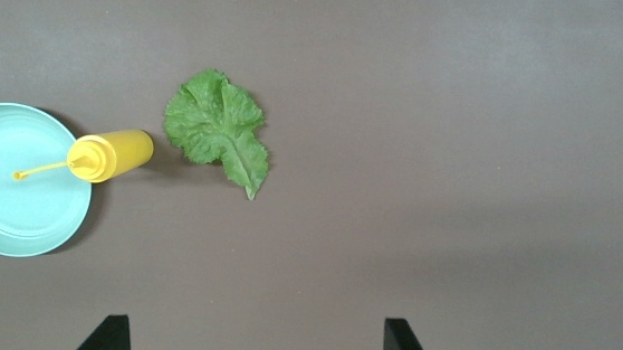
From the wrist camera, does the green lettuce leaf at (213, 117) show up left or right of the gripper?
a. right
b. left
b
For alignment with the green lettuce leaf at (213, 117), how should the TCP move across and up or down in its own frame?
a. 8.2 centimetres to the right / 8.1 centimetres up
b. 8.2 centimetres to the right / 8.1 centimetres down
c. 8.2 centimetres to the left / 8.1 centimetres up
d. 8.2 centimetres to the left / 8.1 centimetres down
c
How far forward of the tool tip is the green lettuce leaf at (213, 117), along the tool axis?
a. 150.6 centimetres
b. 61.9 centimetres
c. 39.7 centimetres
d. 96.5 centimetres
c
